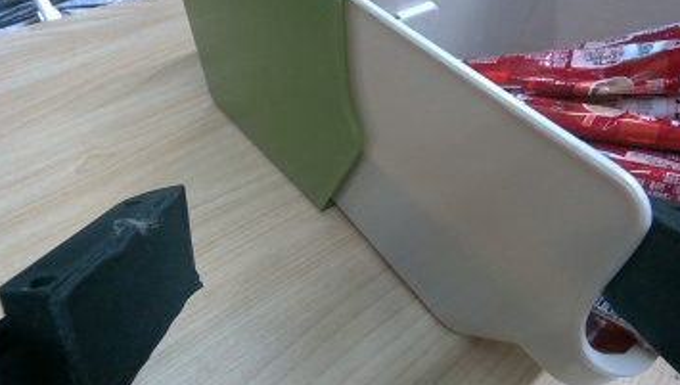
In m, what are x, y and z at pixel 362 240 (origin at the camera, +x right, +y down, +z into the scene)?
(0.011, 0.023, 0.200)

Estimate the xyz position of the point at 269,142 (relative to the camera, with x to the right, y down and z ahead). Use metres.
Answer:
(-0.037, -0.026, 0.220)

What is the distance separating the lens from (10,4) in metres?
1.552

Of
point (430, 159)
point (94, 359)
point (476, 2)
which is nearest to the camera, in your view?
point (94, 359)

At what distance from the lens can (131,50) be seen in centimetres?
31.4

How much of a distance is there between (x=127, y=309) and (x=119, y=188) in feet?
0.587

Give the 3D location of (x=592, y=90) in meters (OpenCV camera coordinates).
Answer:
(0.086, -0.034, 0.137)

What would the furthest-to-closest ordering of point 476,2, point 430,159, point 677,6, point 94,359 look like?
1. point 476,2
2. point 677,6
3. point 430,159
4. point 94,359

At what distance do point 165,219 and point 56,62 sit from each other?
0.301 m

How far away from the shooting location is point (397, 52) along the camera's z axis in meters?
0.109

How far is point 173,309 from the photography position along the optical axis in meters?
0.081

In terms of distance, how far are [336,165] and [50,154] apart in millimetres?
180

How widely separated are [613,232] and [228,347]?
0.146 metres

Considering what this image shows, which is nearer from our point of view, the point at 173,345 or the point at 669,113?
the point at 669,113

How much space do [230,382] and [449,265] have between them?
0.095 metres

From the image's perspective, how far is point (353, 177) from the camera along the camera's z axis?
0.568 feet

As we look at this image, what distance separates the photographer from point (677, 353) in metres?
0.065

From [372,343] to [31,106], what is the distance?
10.31 inches

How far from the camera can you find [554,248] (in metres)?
0.084

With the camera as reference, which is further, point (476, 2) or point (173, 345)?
point (476, 2)

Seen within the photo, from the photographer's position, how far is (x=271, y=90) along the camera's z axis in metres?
0.185

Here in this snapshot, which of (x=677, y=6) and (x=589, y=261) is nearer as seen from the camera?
(x=589, y=261)

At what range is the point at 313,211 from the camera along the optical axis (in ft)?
0.696
